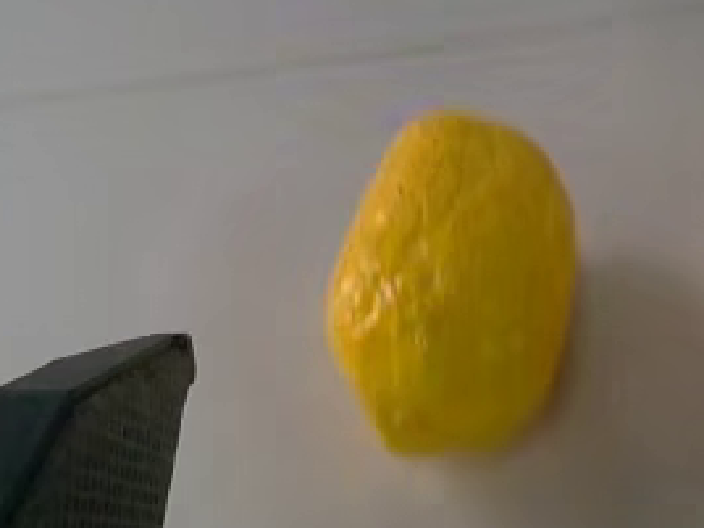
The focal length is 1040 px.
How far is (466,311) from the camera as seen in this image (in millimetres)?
187

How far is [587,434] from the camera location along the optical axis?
0.203 meters

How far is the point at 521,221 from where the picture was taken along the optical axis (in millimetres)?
196

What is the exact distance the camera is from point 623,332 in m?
0.220

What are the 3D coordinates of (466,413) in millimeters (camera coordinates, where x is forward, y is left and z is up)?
(193, -22, -28)

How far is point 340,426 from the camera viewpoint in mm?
213

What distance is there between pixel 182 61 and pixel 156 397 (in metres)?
0.234

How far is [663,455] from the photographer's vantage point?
19.7 cm

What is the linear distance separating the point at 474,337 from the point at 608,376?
0.040 meters

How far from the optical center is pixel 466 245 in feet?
0.625

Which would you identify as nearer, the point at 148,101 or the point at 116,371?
the point at 116,371

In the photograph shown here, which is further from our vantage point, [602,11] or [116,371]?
[602,11]

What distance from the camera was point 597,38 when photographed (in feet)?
0.979

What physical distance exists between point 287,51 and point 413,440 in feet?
0.506

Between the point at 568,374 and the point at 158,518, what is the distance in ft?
0.437

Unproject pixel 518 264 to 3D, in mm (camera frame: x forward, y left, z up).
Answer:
(192, -31, 0)

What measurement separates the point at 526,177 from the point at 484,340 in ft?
0.119

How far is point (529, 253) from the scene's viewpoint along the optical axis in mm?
194

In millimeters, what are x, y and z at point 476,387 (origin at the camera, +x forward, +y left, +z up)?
(191, -23, -23)
